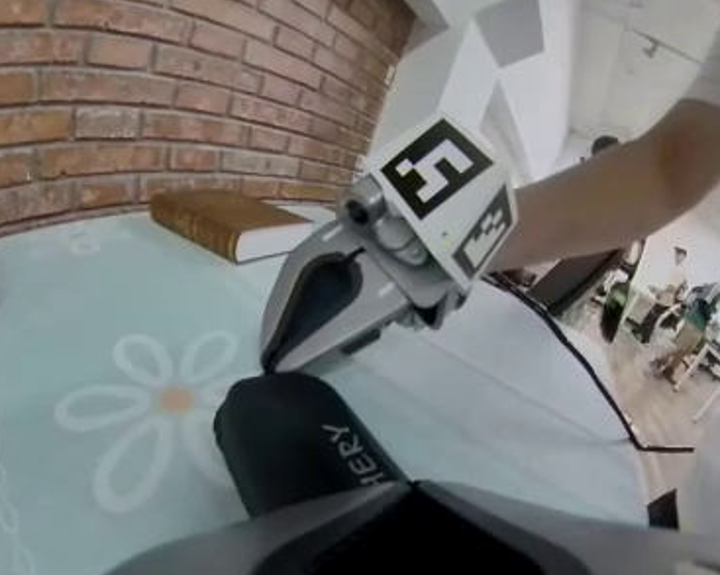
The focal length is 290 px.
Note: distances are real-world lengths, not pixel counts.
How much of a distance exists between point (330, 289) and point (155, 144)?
53.1cm

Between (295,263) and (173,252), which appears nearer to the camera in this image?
(295,263)

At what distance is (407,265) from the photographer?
7.52 inches

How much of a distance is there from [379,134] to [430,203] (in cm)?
95.2

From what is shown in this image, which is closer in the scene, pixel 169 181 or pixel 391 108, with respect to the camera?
pixel 169 181

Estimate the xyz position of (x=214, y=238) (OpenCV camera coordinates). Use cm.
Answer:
(-18.9, -6.8, 38.0)

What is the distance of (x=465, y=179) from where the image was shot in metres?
0.159

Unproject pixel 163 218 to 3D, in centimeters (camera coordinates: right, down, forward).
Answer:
(-30.2, -11.3, 42.8)

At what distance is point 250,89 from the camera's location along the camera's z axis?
59.6 cm

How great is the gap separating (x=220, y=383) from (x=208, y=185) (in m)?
0.575

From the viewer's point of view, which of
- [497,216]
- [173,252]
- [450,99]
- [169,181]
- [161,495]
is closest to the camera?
[161,495]

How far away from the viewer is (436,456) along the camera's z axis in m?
0.176

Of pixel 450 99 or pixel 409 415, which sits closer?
pixel 409 415

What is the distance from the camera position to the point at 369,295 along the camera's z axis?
19.4 cm

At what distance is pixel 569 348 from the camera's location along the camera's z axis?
41.8cm

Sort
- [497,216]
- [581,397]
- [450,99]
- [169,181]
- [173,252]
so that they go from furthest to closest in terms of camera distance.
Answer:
[450,99] → [169,181] → [173,252] → [581,397] → [497,216]

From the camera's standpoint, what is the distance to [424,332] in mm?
340

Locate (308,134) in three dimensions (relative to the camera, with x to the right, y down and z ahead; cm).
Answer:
(-14.2, -41.5, 78.5)

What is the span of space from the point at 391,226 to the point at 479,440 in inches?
6.84

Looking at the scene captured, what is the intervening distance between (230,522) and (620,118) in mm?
5199

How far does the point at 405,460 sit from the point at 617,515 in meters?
0.188

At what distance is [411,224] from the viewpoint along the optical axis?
18.4 cm

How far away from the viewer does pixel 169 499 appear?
0.369 ft
